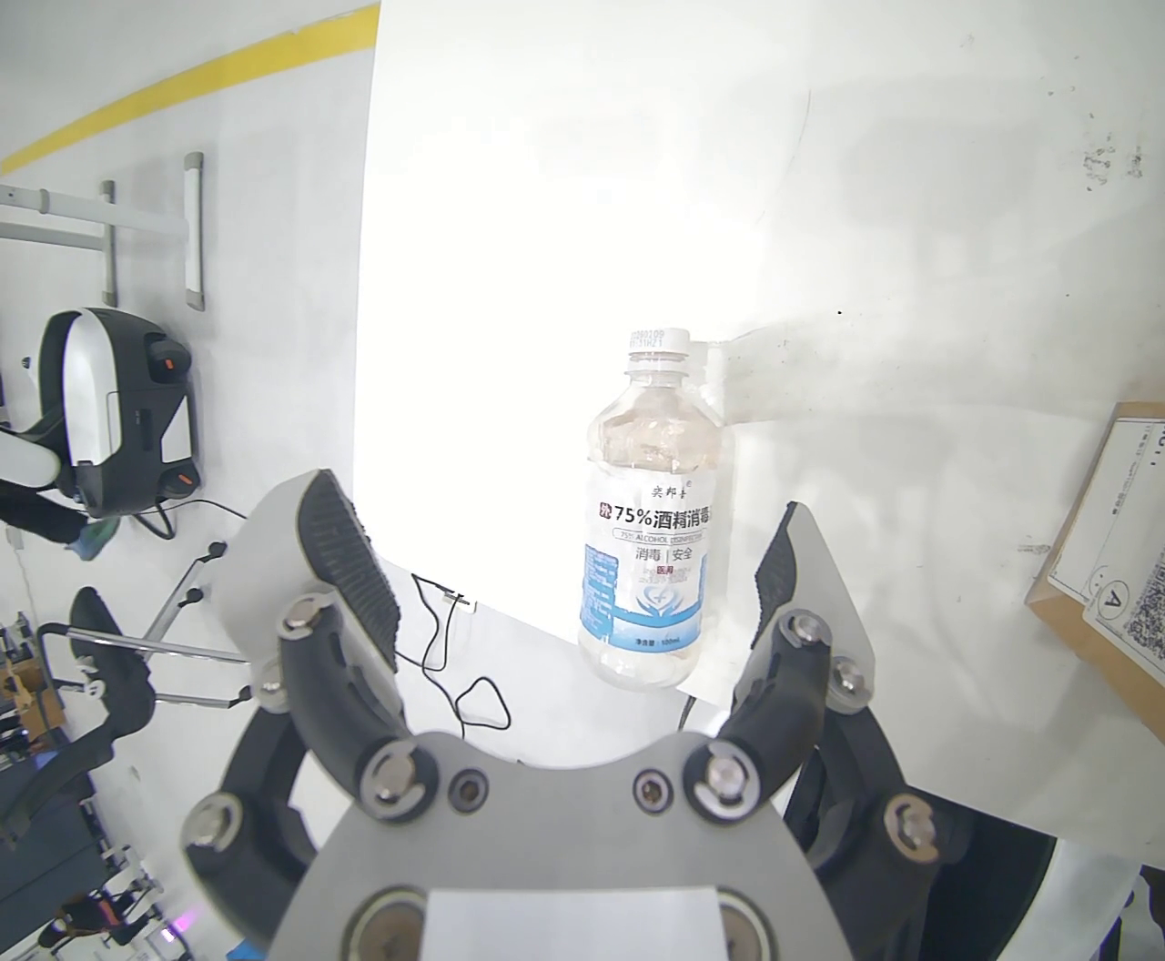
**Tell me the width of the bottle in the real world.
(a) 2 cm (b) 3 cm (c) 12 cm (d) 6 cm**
(d) 6 cm

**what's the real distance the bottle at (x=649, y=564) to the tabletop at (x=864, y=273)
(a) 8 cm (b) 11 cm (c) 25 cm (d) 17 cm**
(d) 17 cm

